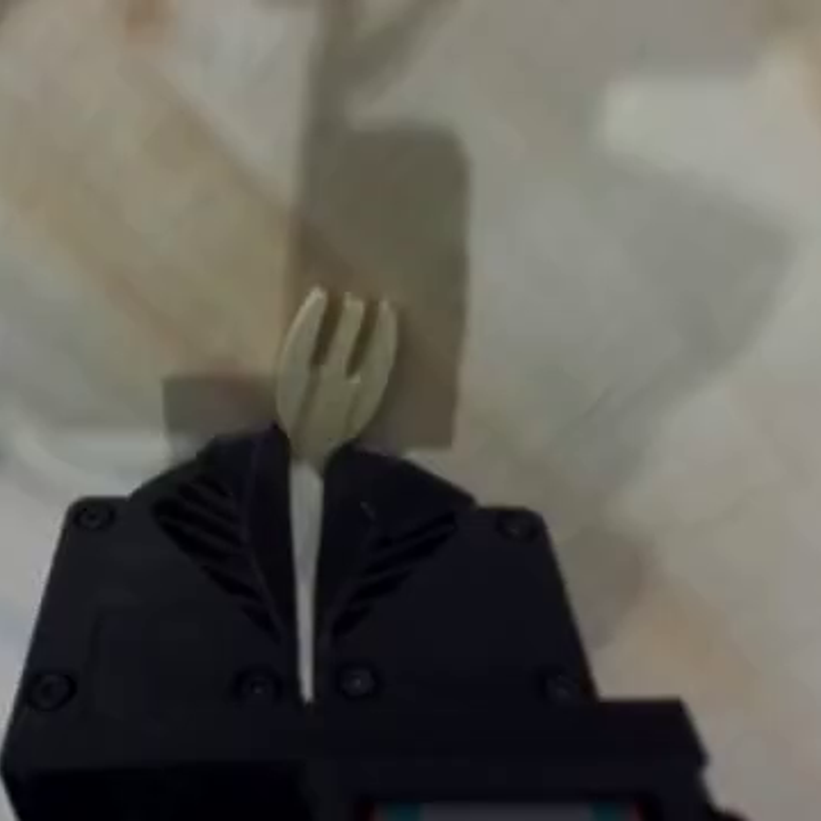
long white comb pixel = no long white comb in view
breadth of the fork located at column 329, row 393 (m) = 0.026
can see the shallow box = no
